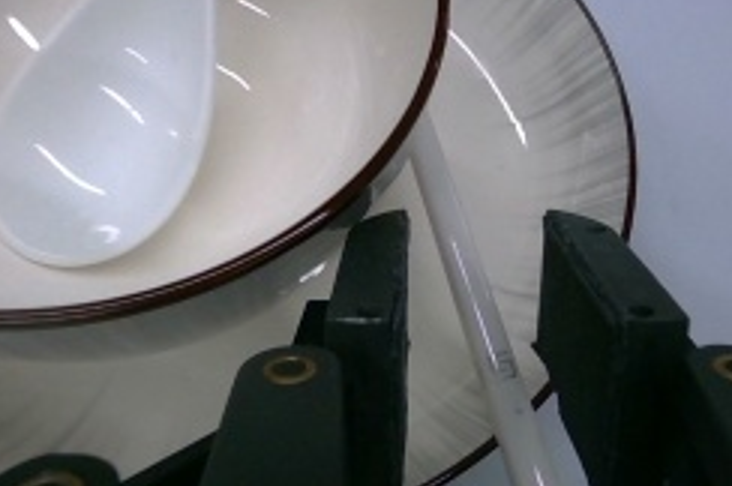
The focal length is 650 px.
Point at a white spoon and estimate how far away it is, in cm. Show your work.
Location: (106, 121)
Endpoints: (65, 22), (209, 119)
Size in pixels = sqrt((209 - 65)**2 + (119 - 22)**2) = 174 px
True size ~ 3.4 cm
Depth = focal length * true size / size in pixels = 650 * 3.4 / 174 = 12.7 cm
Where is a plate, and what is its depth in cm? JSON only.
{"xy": [535, 91], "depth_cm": 17.0}
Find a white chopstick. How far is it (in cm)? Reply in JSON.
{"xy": [481, 361], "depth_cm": 10.4}
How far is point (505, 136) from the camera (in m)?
0.170
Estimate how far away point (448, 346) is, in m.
0.142
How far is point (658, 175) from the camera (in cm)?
18.1
